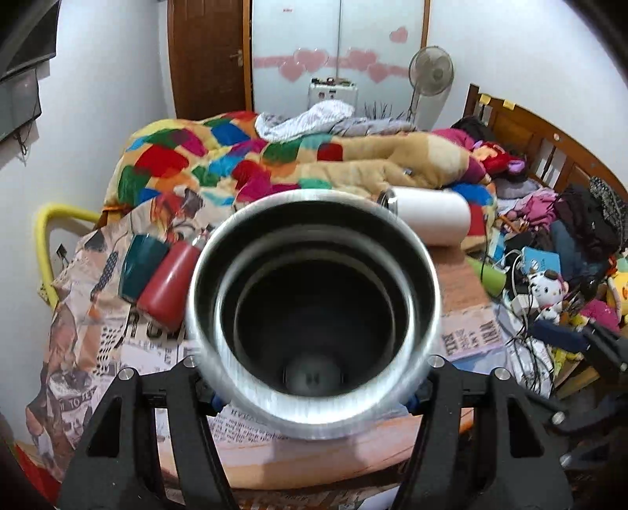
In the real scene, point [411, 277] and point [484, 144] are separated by 122.6 cm, point to point.
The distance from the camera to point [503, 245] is 68.0 cm.
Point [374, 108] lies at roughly 187.5 cm from the camera.
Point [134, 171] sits 54.7 cm from the camera.
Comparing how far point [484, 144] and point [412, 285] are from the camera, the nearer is point [412, 285].
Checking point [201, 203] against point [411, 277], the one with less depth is point [411, 277].
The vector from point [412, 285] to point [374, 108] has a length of 228.9 cm.
